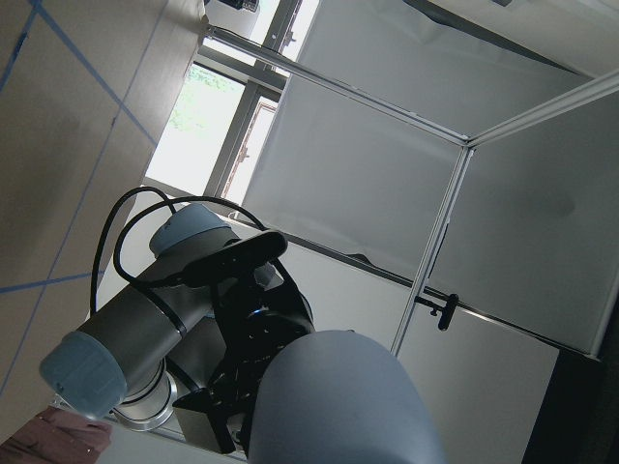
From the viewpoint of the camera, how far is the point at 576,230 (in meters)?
2.935

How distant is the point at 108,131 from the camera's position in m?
0.903

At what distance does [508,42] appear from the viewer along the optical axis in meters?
2.887

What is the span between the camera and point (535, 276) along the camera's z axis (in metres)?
2.893

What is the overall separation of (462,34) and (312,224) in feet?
5.110

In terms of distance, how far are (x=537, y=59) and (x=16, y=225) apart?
3158mm

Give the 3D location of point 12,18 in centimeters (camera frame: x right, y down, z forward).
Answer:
(-33.9, -24.5, 50.6)

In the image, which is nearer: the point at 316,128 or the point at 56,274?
the point at 56,274

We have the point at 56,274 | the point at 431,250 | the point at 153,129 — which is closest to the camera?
the point at 56,274

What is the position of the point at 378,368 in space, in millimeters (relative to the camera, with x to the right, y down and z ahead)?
(32, 63, 210)

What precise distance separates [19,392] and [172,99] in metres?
0.816

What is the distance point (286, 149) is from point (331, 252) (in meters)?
0.661

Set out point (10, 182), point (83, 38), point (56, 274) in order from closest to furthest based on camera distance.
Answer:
1. point (10, 182)
2. point (83, 38)
3. point (56, 274)

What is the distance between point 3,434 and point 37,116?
735 mm

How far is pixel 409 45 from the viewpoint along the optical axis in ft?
9.174

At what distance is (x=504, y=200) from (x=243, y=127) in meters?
1.711

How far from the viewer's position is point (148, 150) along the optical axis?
1.216m

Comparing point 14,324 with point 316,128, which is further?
point 316,128

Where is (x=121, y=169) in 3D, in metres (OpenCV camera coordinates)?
(-0.447, -0.153, 1.067)

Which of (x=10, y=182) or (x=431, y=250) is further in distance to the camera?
(x=431, y=250)

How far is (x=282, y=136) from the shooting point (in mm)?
2625

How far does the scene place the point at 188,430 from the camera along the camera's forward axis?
30.4 centimetres

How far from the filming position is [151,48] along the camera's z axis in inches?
37.69
